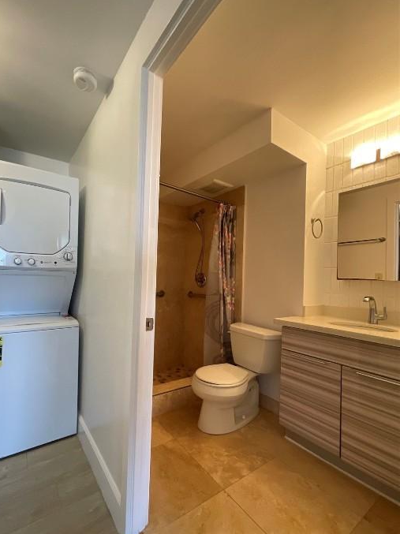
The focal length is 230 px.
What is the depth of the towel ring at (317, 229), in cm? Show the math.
Edges: (316, 217), (317, 239)
Real size: about 18.2 cm
Size in pixels = sqrt((317 - 316)^2 + (239 - 217)^2) = 22 px
Distance = focal length * real size / size in pixels = 230 * 18.2 / 22 = 190.3 cm
